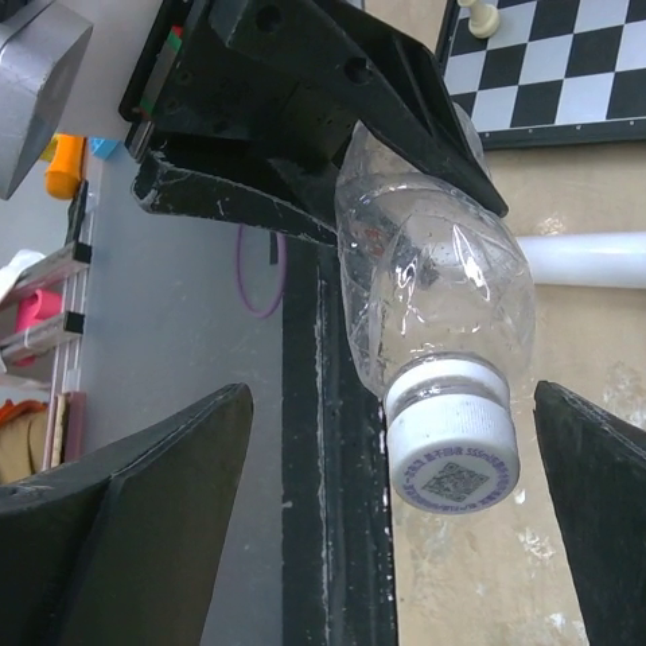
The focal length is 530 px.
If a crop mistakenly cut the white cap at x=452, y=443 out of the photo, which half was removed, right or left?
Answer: Right
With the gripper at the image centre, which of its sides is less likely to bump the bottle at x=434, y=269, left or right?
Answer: Left
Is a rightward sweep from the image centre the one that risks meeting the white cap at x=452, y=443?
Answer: Yes
